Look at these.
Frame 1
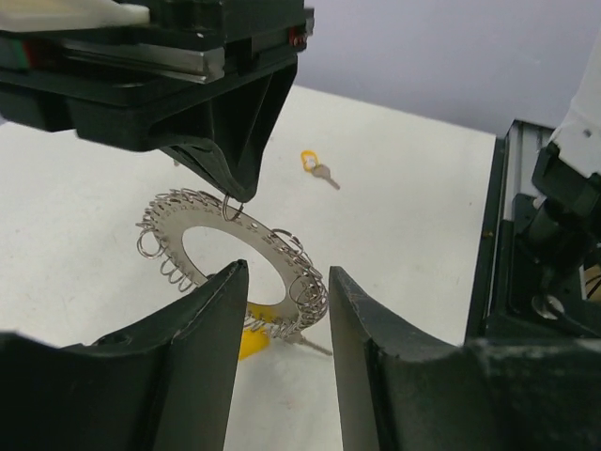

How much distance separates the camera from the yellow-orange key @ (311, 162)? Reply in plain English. Its depth is about 524 millimeters.
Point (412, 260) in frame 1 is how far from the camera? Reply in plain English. I'd estimate 408 millimeters.
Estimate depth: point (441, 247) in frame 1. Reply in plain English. Roughly 423 millimeters from the viewpoint.
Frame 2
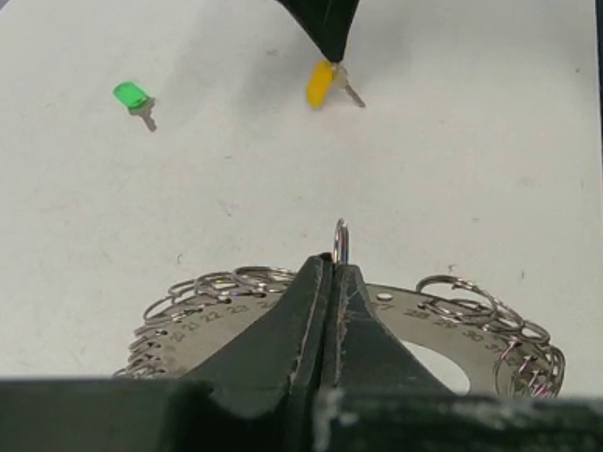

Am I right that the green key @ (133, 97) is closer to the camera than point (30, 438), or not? Nope.
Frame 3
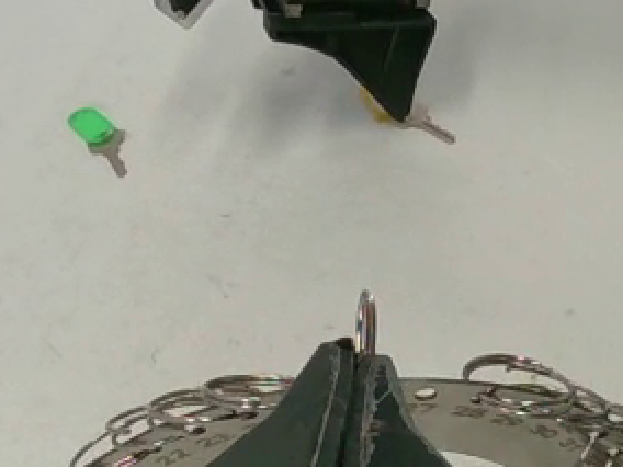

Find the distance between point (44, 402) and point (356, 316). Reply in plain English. The distance is about 177 millimeters.
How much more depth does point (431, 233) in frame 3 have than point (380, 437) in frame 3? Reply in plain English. Roughly 411 millimeters.
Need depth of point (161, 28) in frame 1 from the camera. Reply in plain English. Close to 82 millimeters.
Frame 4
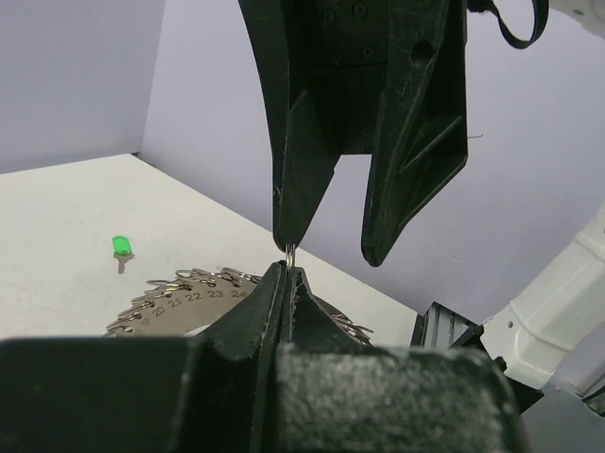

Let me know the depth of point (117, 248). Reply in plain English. I'd say 538 millimeters.
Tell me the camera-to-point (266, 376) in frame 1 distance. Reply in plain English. Roughly 313 millimeters.
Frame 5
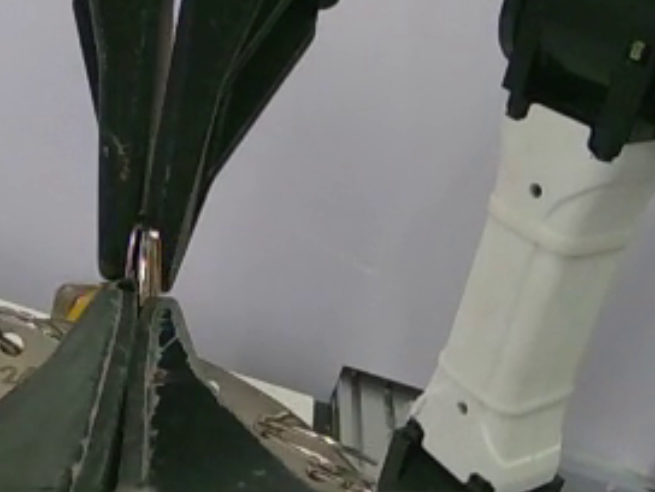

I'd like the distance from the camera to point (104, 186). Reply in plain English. 166 millimeters.
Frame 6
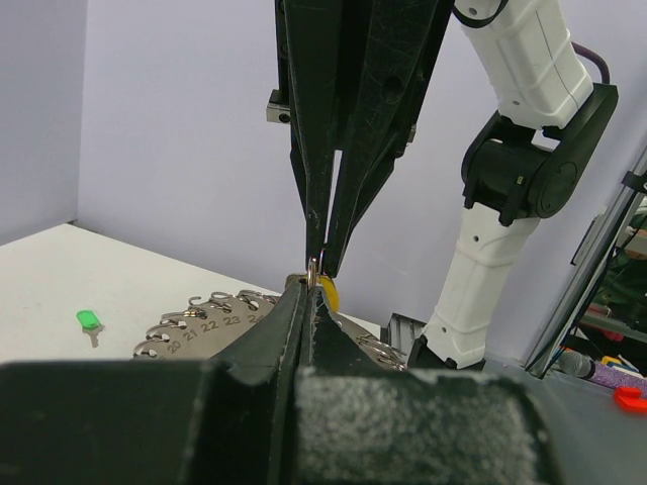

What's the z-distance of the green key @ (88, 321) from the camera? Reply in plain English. Somewhere near 576 millimeters.
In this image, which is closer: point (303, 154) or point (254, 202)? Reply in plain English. Pretty sure it's point (303, 154).
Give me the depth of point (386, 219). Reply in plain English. 780 millimeters from the camera.
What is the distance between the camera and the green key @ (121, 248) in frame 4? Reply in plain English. I'd estimate 541 millimeters.
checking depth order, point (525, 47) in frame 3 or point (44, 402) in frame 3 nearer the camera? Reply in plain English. Going with point (44, 402) in frame 3.
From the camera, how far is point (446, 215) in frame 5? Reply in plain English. Roughly 813 millimeters.
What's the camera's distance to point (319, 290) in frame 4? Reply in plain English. That's 634 millimeters.
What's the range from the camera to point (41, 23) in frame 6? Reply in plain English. 658 millimeters, roughly.
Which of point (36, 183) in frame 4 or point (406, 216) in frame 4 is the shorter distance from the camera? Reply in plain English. The closer one is point (406, 216) in frame 4.
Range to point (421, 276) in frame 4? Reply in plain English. The depth is 711 millimeters.
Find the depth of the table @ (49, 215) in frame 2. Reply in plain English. 545 millimeters.
